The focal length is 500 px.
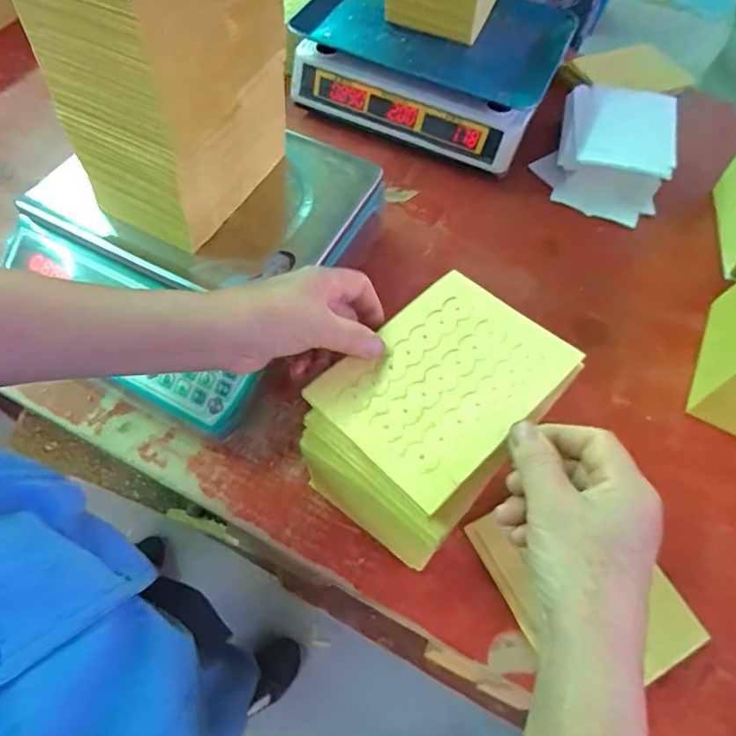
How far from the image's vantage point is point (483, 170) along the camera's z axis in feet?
2.156

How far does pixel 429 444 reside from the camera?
321mm

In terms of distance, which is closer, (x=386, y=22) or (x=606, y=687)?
(x=606, y=687)

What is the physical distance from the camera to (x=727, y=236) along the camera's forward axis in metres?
0.666

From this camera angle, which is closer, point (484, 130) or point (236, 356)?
point (236, 356)

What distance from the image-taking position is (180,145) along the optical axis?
0.372m

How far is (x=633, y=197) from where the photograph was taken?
65.5 centimetres

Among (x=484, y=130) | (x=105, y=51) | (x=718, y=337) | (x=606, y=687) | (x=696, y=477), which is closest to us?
(x=606, y=687)

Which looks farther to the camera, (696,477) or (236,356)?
(696,477)

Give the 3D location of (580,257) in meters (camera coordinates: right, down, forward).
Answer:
(0.258, -0.136, 0.623)

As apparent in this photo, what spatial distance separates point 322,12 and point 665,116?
1.554 ft

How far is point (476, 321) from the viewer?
37.5cm

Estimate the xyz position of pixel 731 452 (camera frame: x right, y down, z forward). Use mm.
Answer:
(352, 82, 508)

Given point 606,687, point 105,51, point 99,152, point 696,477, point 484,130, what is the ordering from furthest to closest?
point 484,130 > point 696,477 > point 99,152 > point 105,51 > point 606,687

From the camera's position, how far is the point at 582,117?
0.658 meters

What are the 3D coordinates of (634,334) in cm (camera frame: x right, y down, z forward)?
(29.3, -3.7, 57.0)

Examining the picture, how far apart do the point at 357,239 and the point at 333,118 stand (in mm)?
235

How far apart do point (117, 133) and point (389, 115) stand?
0.385m

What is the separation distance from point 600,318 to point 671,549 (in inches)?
9.81

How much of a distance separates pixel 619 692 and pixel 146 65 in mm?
429

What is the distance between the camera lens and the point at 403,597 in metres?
0.420

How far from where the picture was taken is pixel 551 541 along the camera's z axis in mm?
254

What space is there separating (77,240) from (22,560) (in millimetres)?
332
